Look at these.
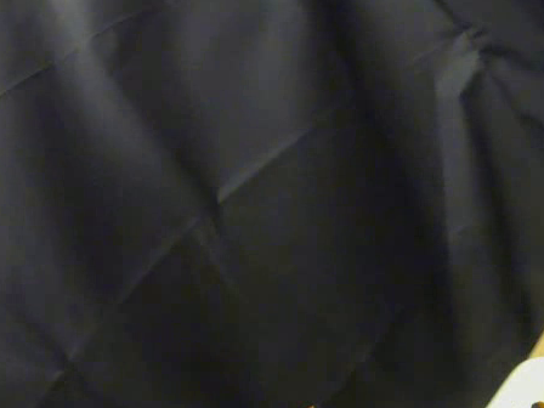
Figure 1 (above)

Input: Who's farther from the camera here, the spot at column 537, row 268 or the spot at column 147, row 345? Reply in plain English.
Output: I think the spot at column 537, row 268.
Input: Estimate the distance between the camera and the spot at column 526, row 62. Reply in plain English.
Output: The spot at column 526, row 62 sits about 62.5 cm away.
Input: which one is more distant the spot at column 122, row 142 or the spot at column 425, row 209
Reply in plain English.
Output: The spot at column 425, row 209 is further away.
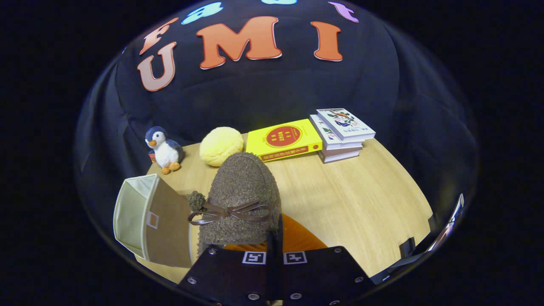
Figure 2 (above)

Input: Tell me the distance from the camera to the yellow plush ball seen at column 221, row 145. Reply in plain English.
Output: I'd say 42.5 cm.
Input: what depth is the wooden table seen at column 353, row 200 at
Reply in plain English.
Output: It's about 33.3 cm away.
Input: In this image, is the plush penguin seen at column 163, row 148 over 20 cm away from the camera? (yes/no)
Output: yes
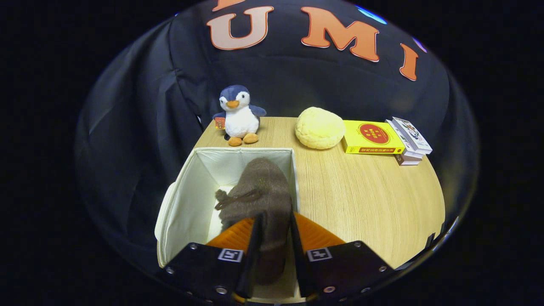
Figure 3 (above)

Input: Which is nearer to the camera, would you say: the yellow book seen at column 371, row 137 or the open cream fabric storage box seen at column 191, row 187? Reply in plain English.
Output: It looks like the open cream fabric storage box is nearer.
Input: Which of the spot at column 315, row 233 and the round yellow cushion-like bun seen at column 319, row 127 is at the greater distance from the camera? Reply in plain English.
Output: Farther: the round yellow cushion-like bun seen at column 319, row 127
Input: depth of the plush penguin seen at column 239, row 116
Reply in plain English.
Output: I'd say 41.3 cm.
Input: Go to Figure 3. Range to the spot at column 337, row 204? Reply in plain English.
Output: The spot at column 337, row 204 sits about 31.8 cm away.
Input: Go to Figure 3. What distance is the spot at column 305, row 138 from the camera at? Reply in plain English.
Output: It's 40.6 cm away.
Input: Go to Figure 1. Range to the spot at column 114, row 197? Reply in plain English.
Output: I'd say 54.3 cm.
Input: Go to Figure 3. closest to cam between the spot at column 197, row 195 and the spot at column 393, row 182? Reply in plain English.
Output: Should be the spot at column 197, row 195.
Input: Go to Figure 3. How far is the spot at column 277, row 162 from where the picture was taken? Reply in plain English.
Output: 24.9 cm from the camera.
